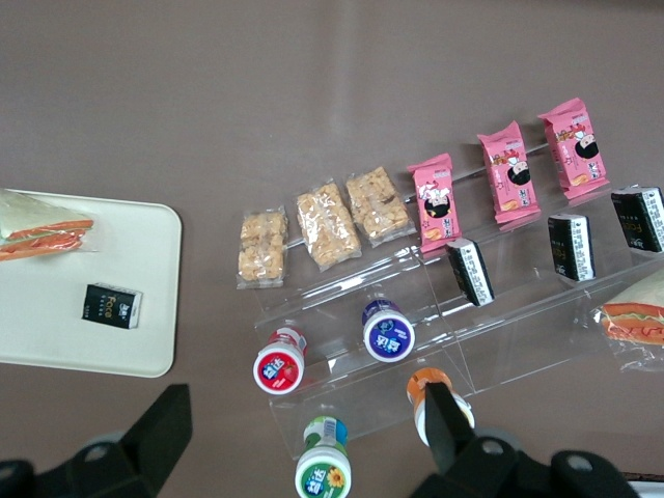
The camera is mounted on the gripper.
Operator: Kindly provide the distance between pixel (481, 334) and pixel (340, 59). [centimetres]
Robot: About 45.7 cm apart.
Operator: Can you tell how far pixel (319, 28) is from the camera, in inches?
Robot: Approximately 22.4 in.
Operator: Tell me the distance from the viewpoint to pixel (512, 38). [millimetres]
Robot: The camera is 565 mm from pixel (512, 38).
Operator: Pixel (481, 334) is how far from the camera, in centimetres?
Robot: Roughly 60.4 cm from the viewpoint.
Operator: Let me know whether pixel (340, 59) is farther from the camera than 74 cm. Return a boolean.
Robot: False
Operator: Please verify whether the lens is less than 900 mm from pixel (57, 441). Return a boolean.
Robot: True
